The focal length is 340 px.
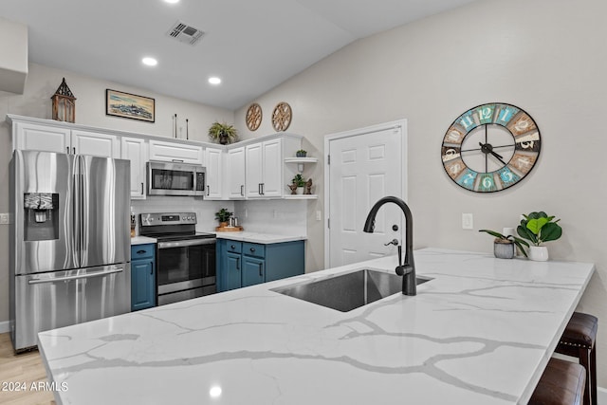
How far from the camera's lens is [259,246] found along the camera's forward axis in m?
3.73

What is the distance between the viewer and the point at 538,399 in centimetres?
114

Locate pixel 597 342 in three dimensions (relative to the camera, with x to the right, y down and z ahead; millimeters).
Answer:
(1872, 892, 2193)

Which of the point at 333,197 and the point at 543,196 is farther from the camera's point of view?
the point at 333,197

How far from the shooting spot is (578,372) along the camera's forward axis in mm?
1284

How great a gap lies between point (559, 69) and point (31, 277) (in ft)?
14.0

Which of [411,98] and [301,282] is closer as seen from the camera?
[301,282]

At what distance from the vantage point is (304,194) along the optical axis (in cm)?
392

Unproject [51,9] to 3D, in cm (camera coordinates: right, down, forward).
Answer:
(-205, -156, 280)

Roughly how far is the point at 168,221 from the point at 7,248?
5.11 feet

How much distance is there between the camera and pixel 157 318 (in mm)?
1122

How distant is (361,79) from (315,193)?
4.32 feet

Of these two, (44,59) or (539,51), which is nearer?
(539,51)

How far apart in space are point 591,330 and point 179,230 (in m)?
4.13

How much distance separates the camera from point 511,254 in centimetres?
230

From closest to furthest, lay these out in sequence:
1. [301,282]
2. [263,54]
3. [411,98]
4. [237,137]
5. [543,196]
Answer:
[301,282] < [543,196] < [411,98] < [263,54] < [237,137]

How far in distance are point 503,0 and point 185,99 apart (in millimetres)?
3702

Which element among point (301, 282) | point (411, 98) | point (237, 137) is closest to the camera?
point (301, 282)

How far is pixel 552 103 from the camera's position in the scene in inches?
91.4

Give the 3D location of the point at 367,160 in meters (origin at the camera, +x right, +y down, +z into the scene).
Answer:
(0.63, -0.41, 3.40)

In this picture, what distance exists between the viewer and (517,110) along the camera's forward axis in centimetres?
246

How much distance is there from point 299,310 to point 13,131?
345cm

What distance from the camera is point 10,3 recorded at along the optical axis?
105 inches
